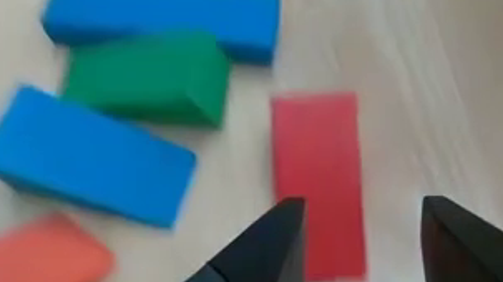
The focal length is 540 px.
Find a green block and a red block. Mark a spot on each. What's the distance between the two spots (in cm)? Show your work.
Green block: at (151, 78), depth ≈ 19.4 cm
Red block: at (314, 118), depth ≈ 18.3 cm
Gap in the image plane ≈ 6.0 cm
Depth gap = 19.4 - 18.3 = 1.1 cm
Total distance = √(gap in the image plane² + depth gap²) = √(6.0² + 1.1²) = 6.1 cm
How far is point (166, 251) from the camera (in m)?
0.183
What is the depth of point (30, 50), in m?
0.214
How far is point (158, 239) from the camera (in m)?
0.184
